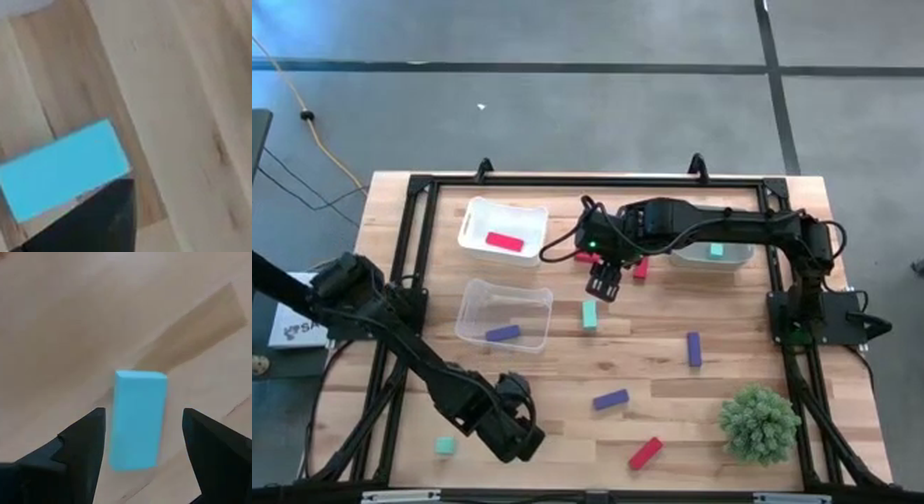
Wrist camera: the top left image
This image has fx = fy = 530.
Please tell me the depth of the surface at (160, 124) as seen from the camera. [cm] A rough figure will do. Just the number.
30
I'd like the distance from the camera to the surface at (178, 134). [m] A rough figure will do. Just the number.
0.30
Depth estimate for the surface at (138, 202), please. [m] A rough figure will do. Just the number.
0.30
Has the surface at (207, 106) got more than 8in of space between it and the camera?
yep
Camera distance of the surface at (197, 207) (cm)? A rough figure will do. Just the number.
29
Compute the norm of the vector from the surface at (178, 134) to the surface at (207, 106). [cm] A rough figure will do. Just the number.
2
